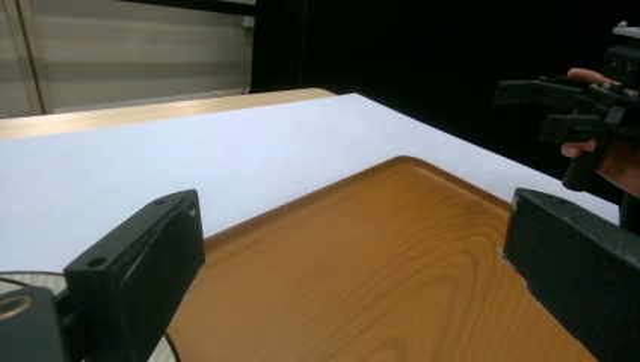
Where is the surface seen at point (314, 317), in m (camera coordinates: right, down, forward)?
(-0.004, 0.089, 0.213)

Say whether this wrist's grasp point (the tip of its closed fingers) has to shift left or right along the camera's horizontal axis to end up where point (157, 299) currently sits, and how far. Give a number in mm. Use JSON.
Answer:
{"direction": "left", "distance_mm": 44}

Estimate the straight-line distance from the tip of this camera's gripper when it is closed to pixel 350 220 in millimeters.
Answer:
200

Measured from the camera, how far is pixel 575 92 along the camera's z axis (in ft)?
1.097

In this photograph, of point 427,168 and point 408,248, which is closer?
point 408,248

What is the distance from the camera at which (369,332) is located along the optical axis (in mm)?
211

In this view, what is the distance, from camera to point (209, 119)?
0.444 meters

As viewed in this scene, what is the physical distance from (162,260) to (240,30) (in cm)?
189.1

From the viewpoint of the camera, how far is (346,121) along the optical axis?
1.824 feet

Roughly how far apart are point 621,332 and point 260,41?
4.923 feet

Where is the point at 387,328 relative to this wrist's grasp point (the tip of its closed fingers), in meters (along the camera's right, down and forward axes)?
(0.035, 0.090, 0.103)

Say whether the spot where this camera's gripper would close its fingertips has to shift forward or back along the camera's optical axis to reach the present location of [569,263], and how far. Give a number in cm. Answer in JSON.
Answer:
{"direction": "back", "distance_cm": 4.2}

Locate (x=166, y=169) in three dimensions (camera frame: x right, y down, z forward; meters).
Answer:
(-0.153, -0.012, 0.325)

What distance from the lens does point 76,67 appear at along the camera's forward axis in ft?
4.042

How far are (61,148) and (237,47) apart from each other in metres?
1.613

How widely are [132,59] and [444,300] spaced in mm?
1556

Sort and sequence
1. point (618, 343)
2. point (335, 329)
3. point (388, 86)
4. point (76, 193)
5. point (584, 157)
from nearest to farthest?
point (618, 343), point (335, 329), point (76, 193), point (584, 157), point (388, 86)

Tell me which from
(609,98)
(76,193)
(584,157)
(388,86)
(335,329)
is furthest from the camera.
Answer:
(388,86)

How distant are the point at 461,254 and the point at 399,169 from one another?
0.504 feet

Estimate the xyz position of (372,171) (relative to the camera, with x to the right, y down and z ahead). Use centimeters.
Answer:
(6.2, -1.2, 39.4)

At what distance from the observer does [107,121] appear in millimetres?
419

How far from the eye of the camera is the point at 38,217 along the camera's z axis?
0.783ft

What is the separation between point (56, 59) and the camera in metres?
1.175

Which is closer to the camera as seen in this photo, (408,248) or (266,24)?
(408,248)

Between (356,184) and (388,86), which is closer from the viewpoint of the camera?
(356,184)

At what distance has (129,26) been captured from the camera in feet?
4.294

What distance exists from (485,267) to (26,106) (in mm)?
1528
